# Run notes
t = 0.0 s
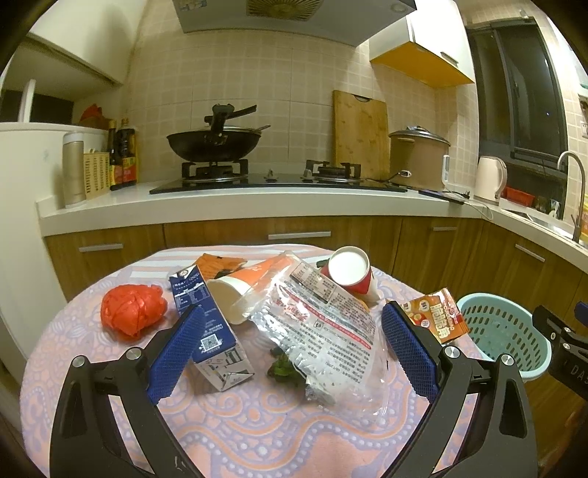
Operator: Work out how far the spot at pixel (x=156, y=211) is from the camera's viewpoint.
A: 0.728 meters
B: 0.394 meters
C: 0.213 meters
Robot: B
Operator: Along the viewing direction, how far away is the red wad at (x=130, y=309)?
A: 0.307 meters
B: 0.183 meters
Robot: B
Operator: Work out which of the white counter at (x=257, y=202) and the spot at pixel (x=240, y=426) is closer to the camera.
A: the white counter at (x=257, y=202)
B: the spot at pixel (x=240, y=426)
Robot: B
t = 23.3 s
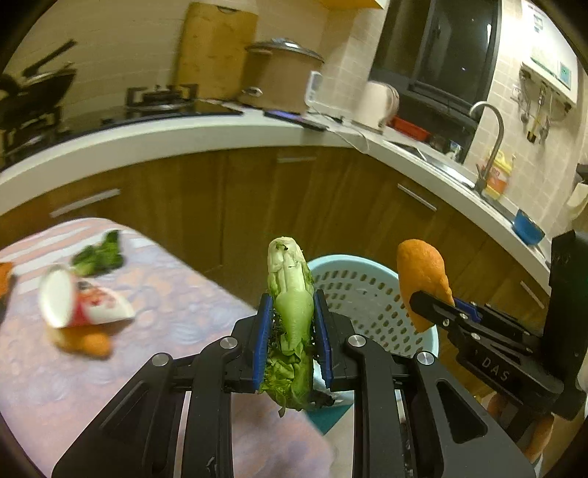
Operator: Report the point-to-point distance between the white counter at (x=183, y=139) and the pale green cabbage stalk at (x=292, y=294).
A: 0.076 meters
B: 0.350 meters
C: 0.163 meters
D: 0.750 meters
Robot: B
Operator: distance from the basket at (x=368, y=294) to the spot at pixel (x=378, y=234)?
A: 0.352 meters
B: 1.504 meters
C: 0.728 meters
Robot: A
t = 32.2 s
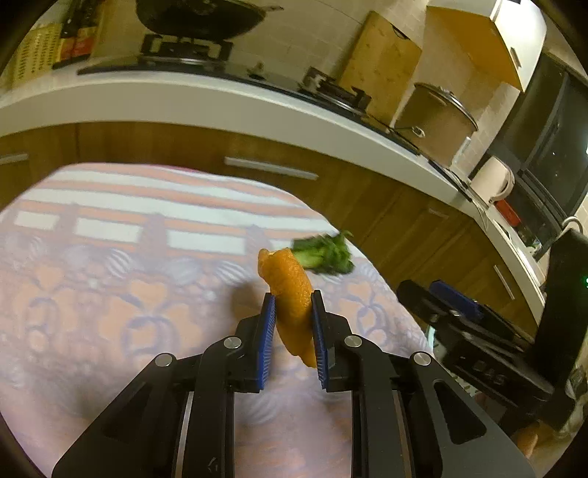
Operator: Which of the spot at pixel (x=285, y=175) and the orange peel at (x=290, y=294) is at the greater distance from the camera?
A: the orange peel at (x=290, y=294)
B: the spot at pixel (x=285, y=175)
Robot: B
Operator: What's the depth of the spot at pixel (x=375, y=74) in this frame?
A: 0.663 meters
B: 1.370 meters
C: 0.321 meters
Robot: A
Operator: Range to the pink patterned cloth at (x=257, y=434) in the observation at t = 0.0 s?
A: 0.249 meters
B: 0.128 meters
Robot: B
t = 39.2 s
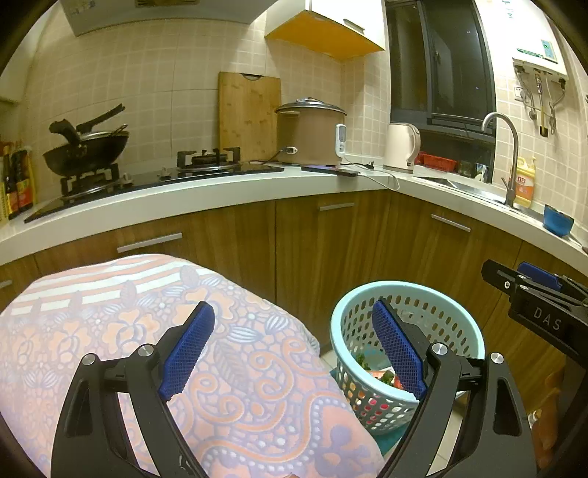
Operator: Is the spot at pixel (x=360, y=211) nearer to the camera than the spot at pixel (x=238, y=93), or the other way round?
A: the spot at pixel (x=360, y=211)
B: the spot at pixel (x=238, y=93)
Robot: A
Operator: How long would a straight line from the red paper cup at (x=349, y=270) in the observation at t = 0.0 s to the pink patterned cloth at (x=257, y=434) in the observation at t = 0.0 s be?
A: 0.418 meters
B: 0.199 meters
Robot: B
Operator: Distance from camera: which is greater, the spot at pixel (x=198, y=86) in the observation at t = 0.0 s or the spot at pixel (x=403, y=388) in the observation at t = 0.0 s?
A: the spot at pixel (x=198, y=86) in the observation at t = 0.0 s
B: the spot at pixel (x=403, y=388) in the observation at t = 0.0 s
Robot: A
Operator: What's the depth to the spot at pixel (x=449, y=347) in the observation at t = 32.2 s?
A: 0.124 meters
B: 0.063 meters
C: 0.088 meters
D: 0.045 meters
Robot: C
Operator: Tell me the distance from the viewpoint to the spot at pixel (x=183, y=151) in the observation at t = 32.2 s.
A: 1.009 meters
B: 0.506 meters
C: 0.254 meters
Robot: C
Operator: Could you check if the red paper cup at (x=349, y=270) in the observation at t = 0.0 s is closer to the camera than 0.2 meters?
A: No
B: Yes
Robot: A
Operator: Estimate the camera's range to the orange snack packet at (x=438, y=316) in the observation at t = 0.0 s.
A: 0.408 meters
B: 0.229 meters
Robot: B
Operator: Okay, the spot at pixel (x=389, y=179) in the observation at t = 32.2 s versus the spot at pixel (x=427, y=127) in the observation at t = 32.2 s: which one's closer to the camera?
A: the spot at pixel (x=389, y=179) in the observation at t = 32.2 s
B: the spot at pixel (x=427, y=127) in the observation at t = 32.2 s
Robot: A
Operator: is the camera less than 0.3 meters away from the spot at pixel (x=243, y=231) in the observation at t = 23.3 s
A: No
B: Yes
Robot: A
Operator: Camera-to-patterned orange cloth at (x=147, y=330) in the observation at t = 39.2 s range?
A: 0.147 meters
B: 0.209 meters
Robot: B
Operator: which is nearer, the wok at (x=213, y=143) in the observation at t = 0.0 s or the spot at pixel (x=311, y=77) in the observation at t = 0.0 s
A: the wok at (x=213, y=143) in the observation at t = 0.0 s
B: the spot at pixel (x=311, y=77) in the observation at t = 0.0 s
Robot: A
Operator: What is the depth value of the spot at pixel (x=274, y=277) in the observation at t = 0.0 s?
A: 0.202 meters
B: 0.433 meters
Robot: A
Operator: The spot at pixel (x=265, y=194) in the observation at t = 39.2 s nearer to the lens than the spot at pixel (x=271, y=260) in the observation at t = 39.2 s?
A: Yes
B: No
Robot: A
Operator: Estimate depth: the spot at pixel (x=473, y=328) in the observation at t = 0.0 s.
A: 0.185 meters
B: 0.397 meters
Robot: B
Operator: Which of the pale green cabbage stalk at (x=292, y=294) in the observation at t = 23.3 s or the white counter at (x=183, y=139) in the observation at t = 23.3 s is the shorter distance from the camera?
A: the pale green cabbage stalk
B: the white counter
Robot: A
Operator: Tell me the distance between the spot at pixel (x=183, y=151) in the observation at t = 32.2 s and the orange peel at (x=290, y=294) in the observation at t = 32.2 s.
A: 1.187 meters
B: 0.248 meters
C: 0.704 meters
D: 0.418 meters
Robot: B
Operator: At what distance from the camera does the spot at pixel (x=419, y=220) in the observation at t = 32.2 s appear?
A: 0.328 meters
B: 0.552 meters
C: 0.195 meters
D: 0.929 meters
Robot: B
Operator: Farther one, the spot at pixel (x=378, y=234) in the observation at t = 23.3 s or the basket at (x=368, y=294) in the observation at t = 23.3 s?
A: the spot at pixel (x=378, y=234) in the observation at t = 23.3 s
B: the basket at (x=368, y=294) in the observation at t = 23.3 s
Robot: A
